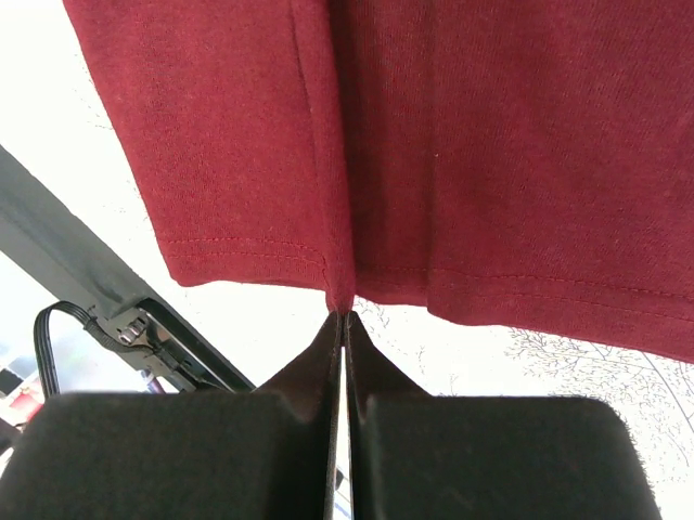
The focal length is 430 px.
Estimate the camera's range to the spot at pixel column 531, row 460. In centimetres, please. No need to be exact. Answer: 3 cm
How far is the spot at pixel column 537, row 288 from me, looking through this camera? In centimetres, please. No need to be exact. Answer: 13 cm
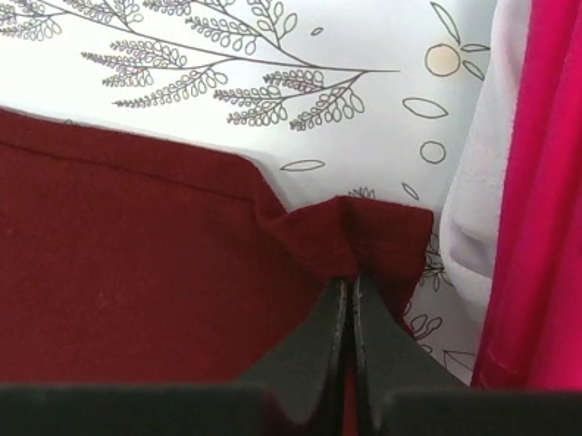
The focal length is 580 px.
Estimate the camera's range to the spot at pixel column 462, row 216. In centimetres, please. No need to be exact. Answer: 13 cm
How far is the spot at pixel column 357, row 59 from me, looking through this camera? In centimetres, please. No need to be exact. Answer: 14 cm
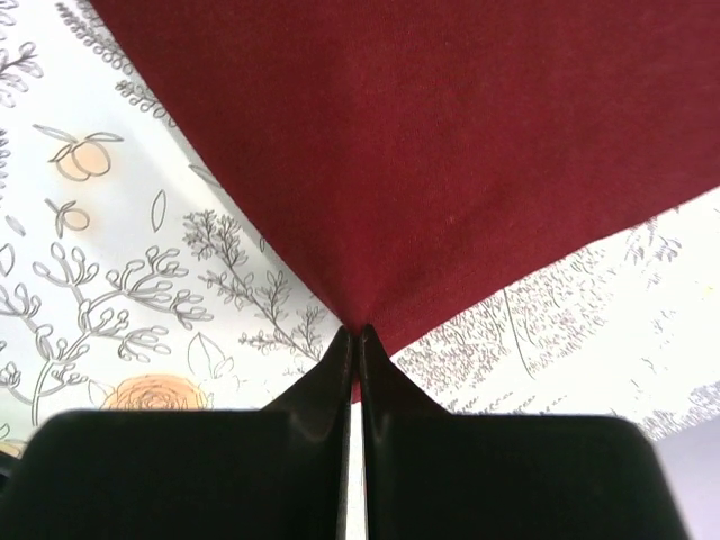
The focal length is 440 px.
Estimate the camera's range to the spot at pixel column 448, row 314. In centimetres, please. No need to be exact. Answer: 19 cm
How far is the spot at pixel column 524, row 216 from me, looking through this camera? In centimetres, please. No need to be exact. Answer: 16 cm
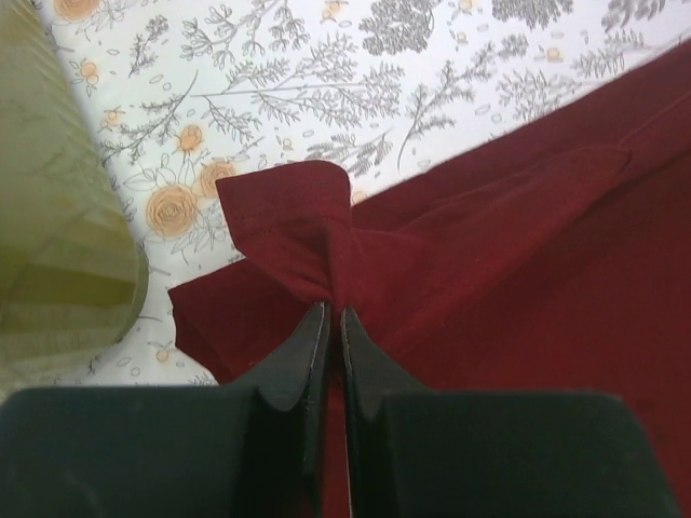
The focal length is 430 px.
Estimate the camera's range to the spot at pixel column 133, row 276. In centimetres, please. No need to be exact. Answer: 27 cm
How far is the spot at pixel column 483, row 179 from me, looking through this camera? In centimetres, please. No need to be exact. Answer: 28 cm
